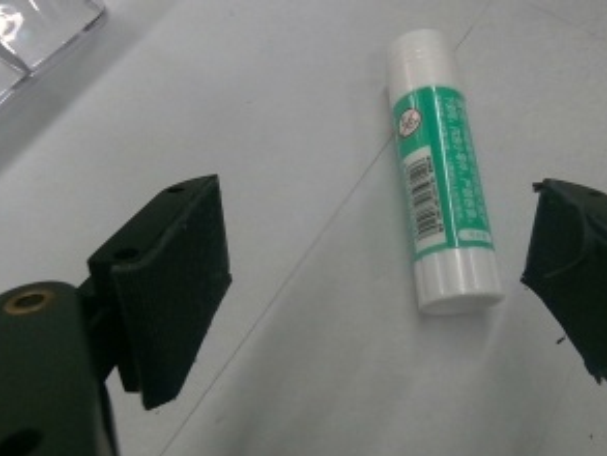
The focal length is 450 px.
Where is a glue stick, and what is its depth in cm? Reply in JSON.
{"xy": [450, 231], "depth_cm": 13.1}
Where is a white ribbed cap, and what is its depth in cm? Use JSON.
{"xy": [423, 67], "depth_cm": 15.1}
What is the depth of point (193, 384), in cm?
13.5
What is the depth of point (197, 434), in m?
0.130
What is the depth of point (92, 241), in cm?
15.0
